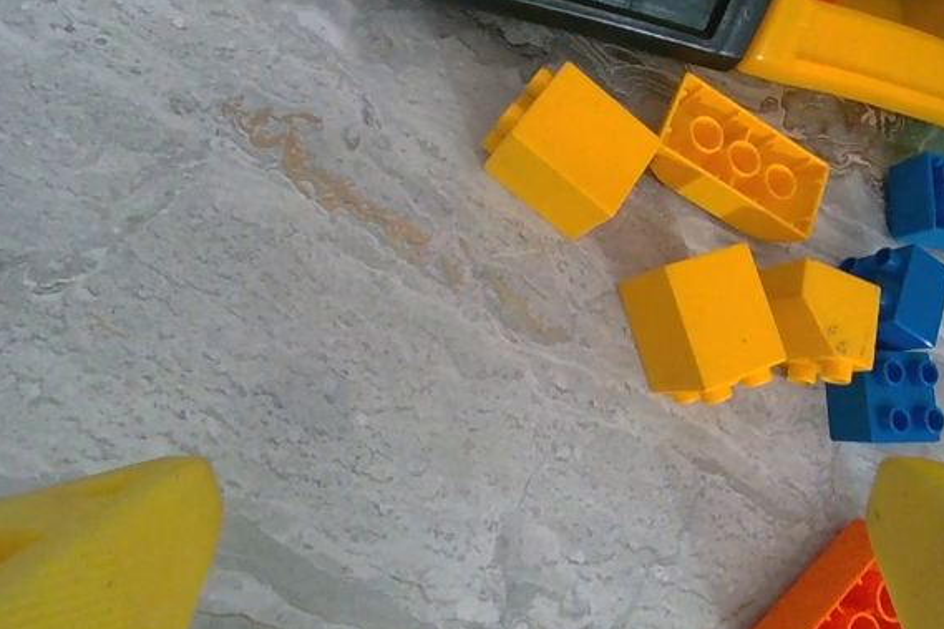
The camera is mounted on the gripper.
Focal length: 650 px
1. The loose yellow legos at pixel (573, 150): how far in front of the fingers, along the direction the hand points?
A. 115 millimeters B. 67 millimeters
A
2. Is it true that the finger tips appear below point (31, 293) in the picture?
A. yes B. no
A
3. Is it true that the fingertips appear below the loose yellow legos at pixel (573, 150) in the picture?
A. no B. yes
B
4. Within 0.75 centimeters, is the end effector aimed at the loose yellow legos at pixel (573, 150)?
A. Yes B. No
B
